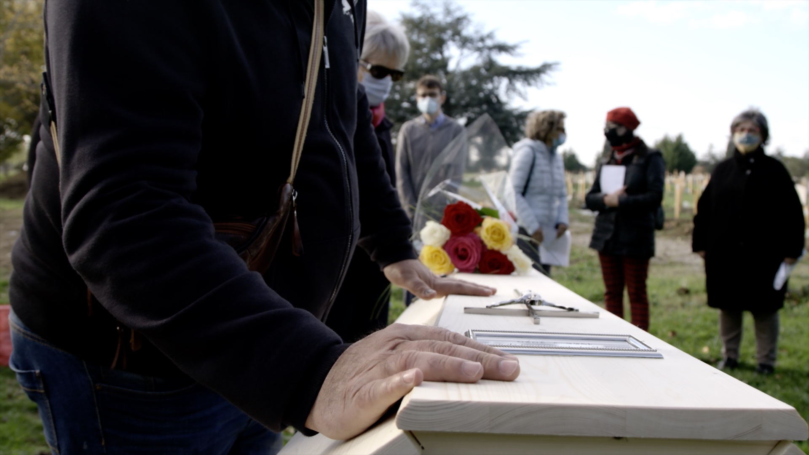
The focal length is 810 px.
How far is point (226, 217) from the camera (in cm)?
121.0
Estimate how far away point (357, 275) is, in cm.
253.2
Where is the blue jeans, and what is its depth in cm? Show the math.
Position in the image: (128, 406)
Edges: (9, 365), (278, 450)
Apparent size = √((278 - 9)² + (450 - 365)²) = 282 px
True size ≈ 43.3 cm
Depth = focal length × true size / apparent size = 810 × 43.3 / 282 = 124.4 cm
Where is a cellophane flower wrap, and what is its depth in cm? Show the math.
Position in the image: (470, 206)
Edges: (468, 271), (475, 121)
Apparent size = √((475 - 468)² + (271 - 121)²) = 150 px
True size ≈ 41.4 cm
Depth = focal length × true size / apparent size = 810 × 41.4 / 150 = 223.6 cm
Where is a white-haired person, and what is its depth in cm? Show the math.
Position in the image: (365, 271)
Edges: (355, 339), (387, 21)
Apparent size = √((387 - 355)² + (339 - 21)²) = 320 px
True size ≈ 100.1 cm
Depth = focal length × true size / apparent size = 810 × 100.1 / 320 = 253.4 cm
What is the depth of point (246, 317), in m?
1.05
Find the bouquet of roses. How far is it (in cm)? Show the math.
Position in the image: (471, 243)
Edges: (419, 233), (530, 258)
Apparent size = √((530 - 419)² + (258 - 233)²) = 114 px
True size ≈ 28.4 cm
Depth = focal length × true size / apparent size = 810 × 28.4 / 114 = 201.8 cm
